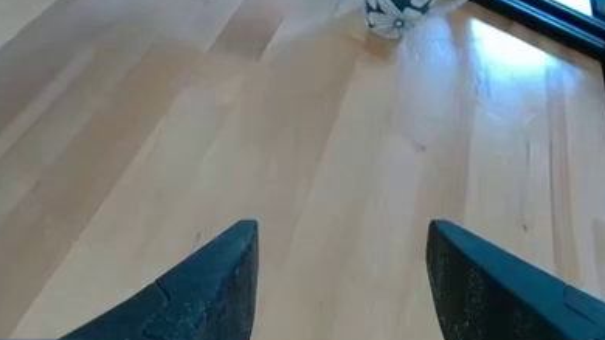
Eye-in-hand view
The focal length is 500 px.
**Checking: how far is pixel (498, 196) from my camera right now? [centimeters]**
50.3 cm from the camera.

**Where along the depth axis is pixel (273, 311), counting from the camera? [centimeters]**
Its depth is about 36.5 cm.

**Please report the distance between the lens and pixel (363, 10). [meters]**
It's about 0.593 m away.

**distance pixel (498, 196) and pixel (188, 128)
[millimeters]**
~309 mm

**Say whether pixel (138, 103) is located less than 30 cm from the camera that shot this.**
No.

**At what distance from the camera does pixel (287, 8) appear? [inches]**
22.4 in or so.

